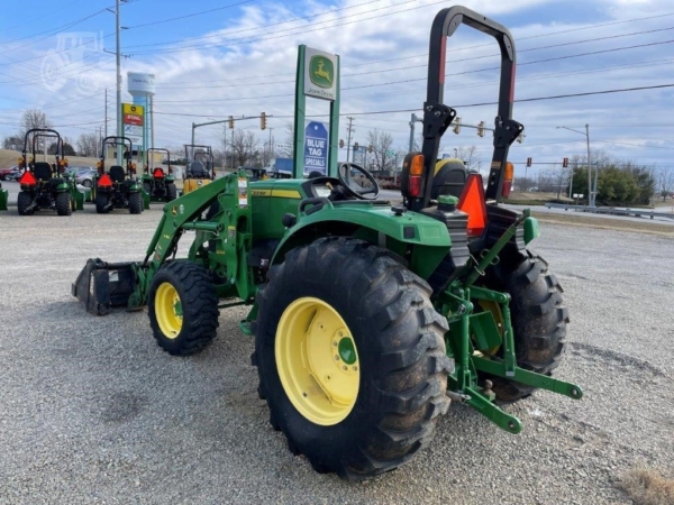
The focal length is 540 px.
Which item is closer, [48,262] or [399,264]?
[399,264]

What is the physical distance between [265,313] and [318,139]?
9.99m

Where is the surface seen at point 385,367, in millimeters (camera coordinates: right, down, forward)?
(227, 536, 2500)

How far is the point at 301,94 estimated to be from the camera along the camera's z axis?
10.9 m

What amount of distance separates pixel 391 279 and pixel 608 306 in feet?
18.9

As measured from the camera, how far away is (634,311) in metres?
7.08

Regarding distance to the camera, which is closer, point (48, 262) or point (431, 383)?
point (431, 383)

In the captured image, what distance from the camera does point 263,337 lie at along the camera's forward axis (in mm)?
3164

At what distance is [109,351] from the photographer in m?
4.67

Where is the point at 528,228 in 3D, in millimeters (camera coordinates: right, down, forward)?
(1176, -148, 3301)

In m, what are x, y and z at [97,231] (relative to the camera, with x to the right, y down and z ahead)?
(-5.93, -0.51, 13.30)

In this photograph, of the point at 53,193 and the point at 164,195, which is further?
the point at 164,195

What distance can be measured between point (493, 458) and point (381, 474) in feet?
2.57

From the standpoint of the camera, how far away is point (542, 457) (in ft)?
10.4

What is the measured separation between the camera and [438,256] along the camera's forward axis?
287 cm

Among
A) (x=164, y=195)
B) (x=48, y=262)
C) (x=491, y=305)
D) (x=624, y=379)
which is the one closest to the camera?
(x=491, y=305)

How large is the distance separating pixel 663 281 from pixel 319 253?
926 centimetres

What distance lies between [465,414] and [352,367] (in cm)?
108

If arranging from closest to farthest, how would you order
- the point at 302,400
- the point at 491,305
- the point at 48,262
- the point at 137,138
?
the point at 302,400 < the point at 491,305 < the point at 48,262 < the point at 137,138

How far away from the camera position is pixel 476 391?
9.90ft

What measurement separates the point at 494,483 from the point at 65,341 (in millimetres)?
3912

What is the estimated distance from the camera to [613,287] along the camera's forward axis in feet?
28.7

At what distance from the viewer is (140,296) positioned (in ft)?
18.5
